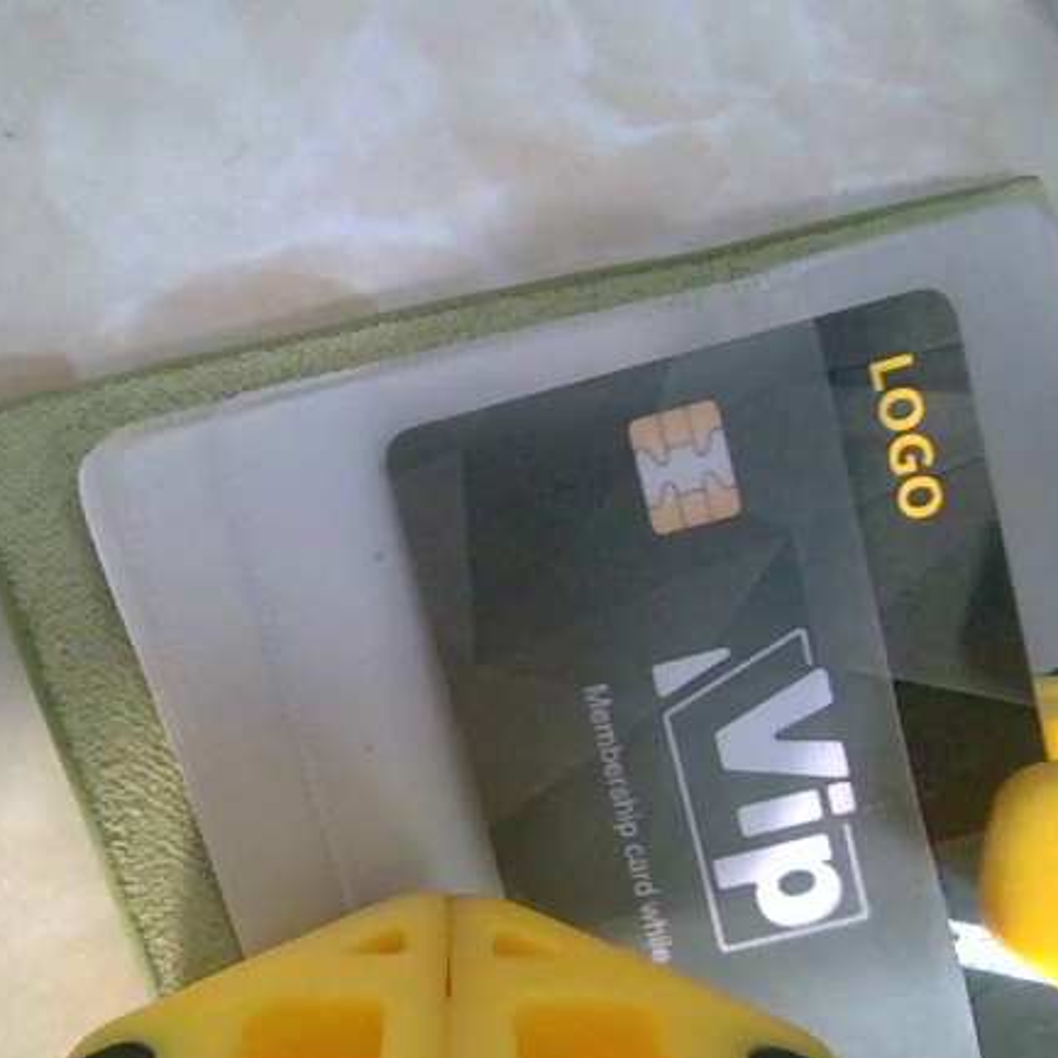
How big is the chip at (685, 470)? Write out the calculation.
Actual span ≈ 1.2 cm
Edges: (670, 409), (699, 525)
Apparent span = √((699 - 670)² + (525 - 409)²) = 120 px
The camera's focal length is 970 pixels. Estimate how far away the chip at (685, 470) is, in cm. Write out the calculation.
Depth = focal length × actual span / apparent span = 970 × 1.2 / 120 = 9.7 cm
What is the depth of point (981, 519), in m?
0.101
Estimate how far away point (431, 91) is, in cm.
10.0
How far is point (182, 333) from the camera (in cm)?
8.8
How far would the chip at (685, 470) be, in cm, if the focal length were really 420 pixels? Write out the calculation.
Depth = focal length × actual span / apparent span = 420 × 1.2 / 120 = 4.2 cm
